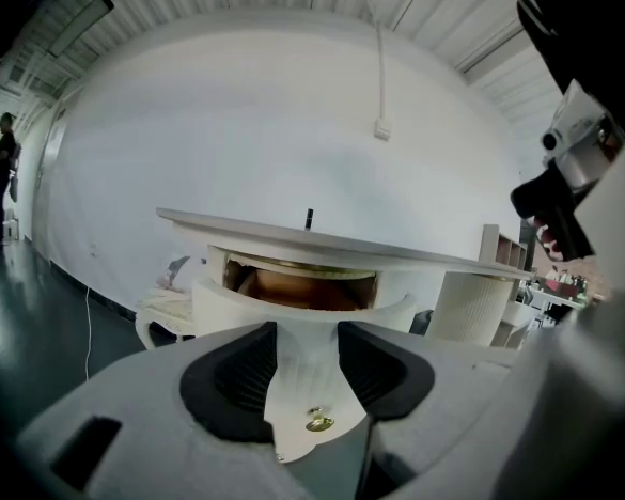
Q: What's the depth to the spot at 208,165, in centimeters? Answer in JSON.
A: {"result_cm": 61.6}
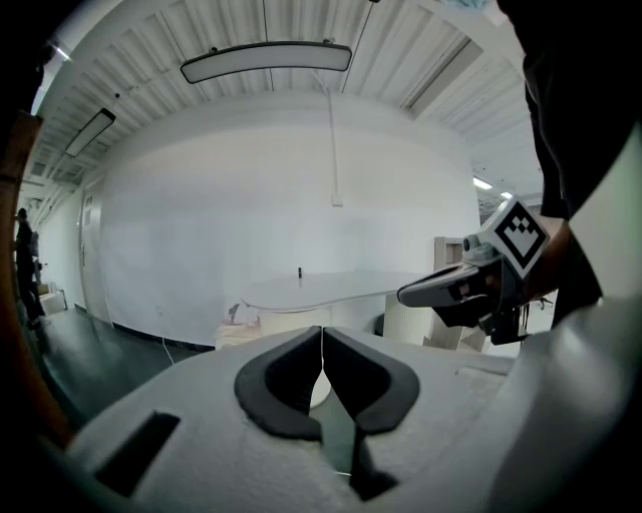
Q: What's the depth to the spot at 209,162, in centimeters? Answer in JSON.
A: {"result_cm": 101.1}
